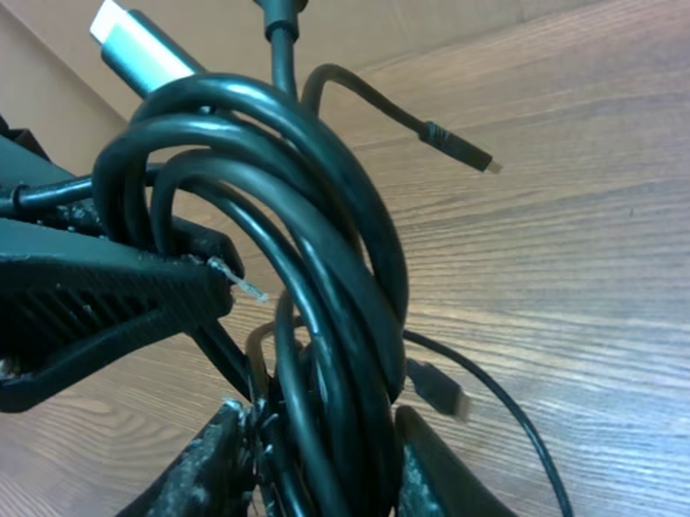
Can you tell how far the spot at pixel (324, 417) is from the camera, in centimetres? 7.7
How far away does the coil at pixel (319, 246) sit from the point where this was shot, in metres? 0.071
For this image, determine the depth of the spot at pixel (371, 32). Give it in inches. 24.8
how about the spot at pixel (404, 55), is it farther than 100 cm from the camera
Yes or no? no
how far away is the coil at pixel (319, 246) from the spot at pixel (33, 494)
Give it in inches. 26.3
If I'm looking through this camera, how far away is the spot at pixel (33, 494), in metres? 0.546
